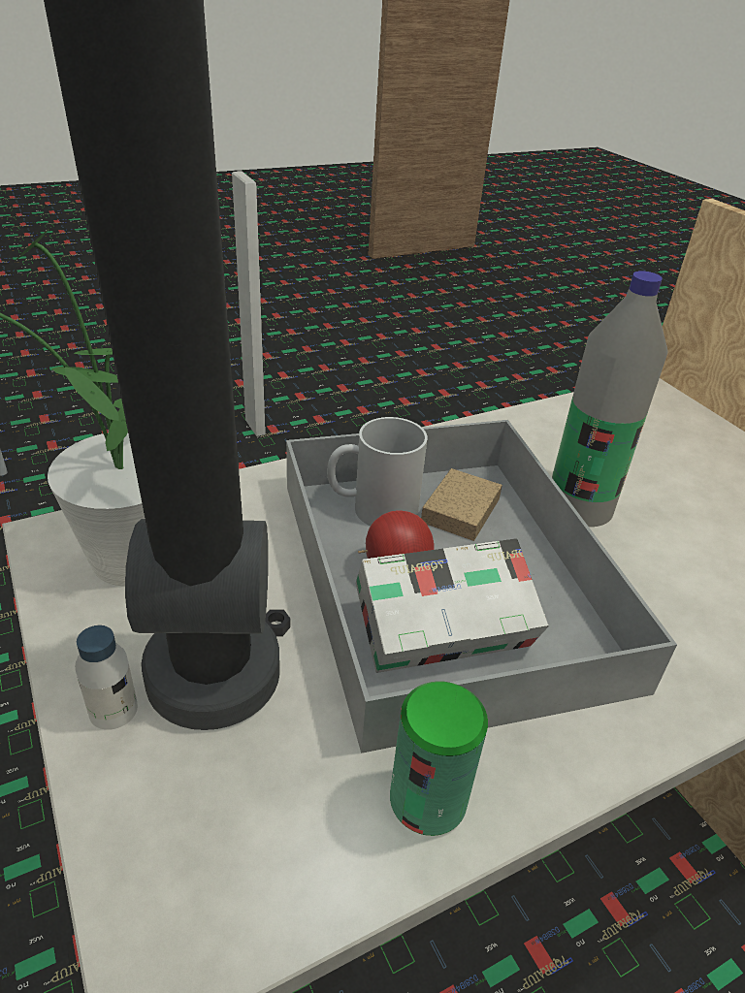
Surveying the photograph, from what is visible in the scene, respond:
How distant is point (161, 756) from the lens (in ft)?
2.11

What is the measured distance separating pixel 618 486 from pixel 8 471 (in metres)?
1.88

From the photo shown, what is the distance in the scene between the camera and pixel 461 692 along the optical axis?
1.859 feet

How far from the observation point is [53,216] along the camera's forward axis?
3.99 m

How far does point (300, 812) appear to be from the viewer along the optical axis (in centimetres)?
61.0

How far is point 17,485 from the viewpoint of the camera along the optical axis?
6.985ft

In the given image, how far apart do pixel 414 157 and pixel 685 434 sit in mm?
2885

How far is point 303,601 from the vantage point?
0.80 m

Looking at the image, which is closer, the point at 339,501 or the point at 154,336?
the point at 154,336

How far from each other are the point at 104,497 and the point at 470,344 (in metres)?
2.49

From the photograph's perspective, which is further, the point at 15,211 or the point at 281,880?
the point at 15,211

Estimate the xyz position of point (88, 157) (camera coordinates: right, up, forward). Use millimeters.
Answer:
(-147, 175, 379)

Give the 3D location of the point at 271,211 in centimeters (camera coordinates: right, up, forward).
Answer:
(-59.2, 166.3, 427.9)

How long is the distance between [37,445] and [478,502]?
1823 mm

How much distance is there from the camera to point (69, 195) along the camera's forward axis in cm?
430.0

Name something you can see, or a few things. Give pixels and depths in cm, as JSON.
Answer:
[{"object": "bottle", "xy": [611, 401], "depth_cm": 82.3}, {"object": "box", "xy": [461, 504], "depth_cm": 90.7}]

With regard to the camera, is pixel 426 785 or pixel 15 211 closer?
pixel 426 785

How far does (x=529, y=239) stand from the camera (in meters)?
4.17
